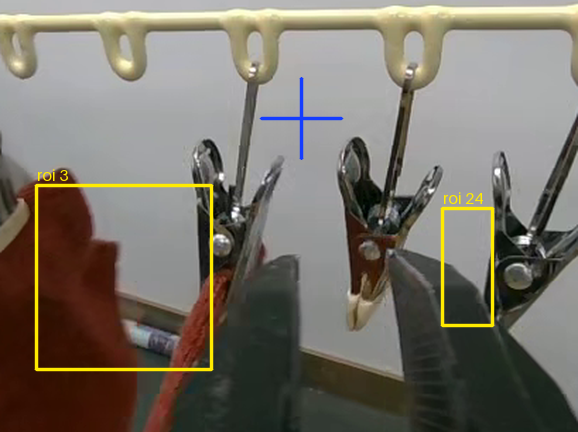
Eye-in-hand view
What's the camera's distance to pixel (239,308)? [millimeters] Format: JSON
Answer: {"value_mm": 81}
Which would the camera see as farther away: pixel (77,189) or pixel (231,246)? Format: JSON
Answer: {"value": "pixel (77,189)"}
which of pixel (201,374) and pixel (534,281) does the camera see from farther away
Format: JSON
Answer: {"value": "pixel (534,281)"}
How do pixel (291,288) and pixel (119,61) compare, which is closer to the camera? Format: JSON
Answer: {"value": "pixel (291,288)"}
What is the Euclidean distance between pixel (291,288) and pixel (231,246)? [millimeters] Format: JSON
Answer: {"value_mm": 74}
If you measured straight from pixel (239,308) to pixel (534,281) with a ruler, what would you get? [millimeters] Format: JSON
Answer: {"value_mm": 103}
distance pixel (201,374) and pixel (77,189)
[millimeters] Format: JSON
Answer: {"value_mm": 183}
